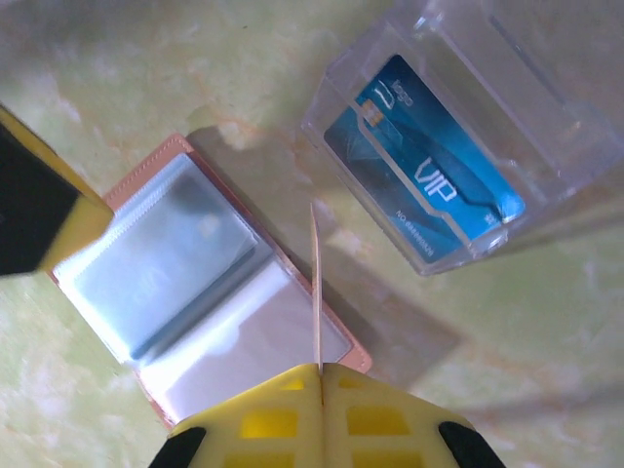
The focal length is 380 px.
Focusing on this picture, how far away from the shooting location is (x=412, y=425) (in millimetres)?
63

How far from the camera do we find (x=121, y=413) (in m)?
0.207

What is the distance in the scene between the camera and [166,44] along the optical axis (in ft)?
0.684

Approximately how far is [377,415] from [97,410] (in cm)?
20.1

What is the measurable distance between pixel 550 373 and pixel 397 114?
0.157 meters

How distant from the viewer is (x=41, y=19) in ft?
0.694

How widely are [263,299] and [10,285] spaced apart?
0.146m

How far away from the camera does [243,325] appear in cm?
19.1

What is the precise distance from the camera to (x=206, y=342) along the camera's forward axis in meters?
0.192

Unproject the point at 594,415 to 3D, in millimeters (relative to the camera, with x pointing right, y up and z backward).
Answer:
(147, -95, -197)

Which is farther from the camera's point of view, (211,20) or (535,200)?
(211,20)

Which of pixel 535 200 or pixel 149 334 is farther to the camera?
pixel 149 334

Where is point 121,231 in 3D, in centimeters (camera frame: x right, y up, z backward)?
(-10.1, 0.2, -19.6)

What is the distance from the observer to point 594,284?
0.198 meters

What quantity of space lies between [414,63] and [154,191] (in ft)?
0.459

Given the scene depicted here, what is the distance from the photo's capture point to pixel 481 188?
0.159 meters

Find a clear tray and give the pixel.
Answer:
[561, 93]
